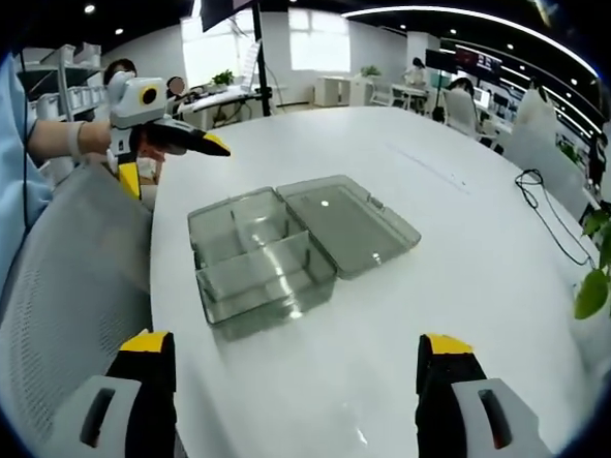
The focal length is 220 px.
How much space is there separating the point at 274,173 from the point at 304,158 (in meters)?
0.086

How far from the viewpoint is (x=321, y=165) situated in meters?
0.427

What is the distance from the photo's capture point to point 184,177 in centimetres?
43.2

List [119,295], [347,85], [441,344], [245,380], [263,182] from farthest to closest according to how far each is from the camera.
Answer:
[347,85], [263,182], [119,295], [245,380], [441,344]

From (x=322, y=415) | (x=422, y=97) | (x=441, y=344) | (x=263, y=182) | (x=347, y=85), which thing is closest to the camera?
(x=441, y=344)

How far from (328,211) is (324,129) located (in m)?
0.454

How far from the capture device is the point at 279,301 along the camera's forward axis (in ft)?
0.525

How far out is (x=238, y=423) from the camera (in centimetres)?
11.8

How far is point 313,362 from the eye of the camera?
6.40 inches

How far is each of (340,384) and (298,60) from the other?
519.1cm

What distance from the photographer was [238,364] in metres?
0.159

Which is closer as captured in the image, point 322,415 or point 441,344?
point 441,344

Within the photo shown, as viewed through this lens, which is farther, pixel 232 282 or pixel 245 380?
pixel 232 282

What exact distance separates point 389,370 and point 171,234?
332mm

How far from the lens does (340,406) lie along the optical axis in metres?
0.131

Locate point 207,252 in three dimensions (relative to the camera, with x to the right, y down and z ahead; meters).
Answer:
(-0.125, 0.030, 0.259)

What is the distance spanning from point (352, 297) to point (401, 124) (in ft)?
2.571

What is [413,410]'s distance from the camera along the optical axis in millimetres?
118

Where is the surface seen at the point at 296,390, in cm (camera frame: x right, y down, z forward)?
(-0.6, 13.1, 14.4)

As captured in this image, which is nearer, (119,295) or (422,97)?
(119,295)

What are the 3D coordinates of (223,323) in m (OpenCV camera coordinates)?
(-0.061, 0.070, 0.145)

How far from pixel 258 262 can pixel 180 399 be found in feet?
0.513

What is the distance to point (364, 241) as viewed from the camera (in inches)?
9.20
